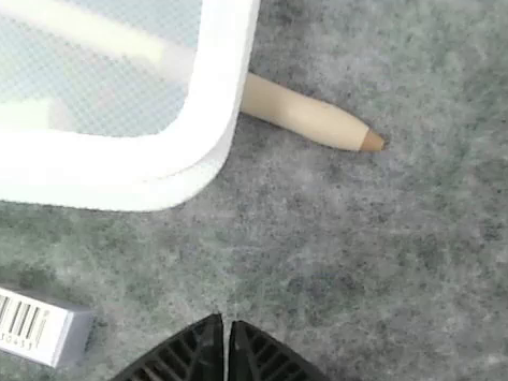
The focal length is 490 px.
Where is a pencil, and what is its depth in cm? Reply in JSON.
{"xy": [306, 115], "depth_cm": 13.4}
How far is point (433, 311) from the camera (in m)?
0.131
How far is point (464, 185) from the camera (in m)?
0.133
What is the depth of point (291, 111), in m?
0.135
